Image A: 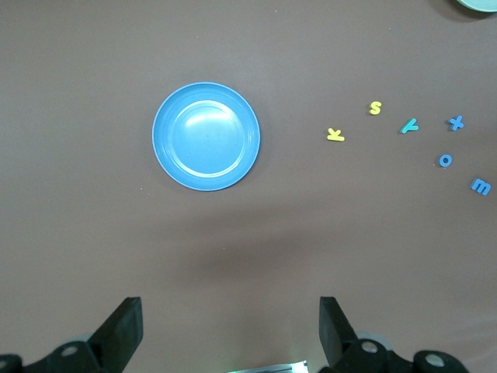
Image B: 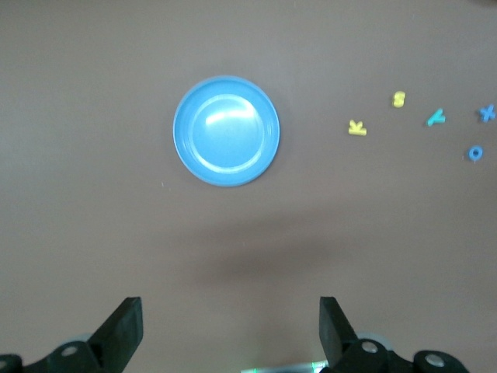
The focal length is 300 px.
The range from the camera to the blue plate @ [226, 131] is 0.571 m.
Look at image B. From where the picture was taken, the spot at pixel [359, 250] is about 0.607 m away.
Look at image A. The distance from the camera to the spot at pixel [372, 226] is 0.619 m.
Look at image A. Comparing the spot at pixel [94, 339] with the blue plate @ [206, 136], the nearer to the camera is the spot at pixel [94, 339].
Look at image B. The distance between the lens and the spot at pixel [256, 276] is 0.621 m.
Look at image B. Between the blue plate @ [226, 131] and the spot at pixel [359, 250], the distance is 0.356 m.
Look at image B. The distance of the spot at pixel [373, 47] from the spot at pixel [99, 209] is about 0.617 m.
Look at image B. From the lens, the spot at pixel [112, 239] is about 0.618 m away.
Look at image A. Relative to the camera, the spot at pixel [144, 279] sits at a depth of 0.618 m.
